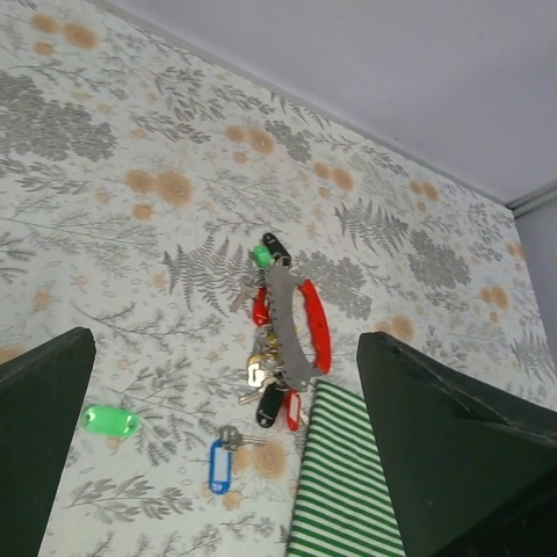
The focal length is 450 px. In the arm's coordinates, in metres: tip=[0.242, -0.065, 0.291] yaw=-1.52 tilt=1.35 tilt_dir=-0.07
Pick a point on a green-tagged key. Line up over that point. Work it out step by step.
Green-tagged key: pixel (107, 420)
Going straight down, the gripper lands at: (66, 435)
Gap right in the image: about 0.032 m
Gap up in the image: about 0.013 m
Image right, in the arm's axes = (cos(yaw), sin(yaw)) = (cos(-1.52), sin(-1.52)) = (0.051, -0.999)
Image up, in the arm's axes = (-sin(yaw), cos(yaw)) = (0.999, 0.051)
Move = gap right * image right + gap up * image up = 0.032 * (0.051, -0.999) + 0.013 * (0.999, 0.051) = (0.015, -0.031) m
Goal = tip + move = (0.242, -0.065) + (0.015, -0.031) = (0.257, -0.096) m
Length of the move = sqrt(0.015^2 + (-0.031)^2) = 0.034 m
Lined up already (within 0.02 m)? 0.034 >= 0.02, so no
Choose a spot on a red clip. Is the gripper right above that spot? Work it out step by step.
Red clip: pixel (316, 313)
Going straight down, the gripper lands at: (66, 435)
Gap right in the image: about 0.269 m
Gap up in the image: about 0.157 m
Image right, in the arm's axes = (cos(yaw), sin(yaw)) = (cos(-1.52), sin(-1.52)) = (0.051, -0.999)
Image up, in the arm's axes = (-sin(yaw), cos(yaw)) = (0.999, 0.051)
Move = gap right * image right + gap up * image up = 0.269 * (0.051, -0.999) + 0.157 * (0.999, 0.051) = (0.171, -0.261) m
Goal = tip + move = (0.242, -0.065) + (0.171, -0.261) = (0.413, -0.326) m
Length of the move = sqrt(0.171^2 + (-0.261)^2) = 0.312 m
Lined up (within 0.02 m)? 0.312 >= 0.02, so no
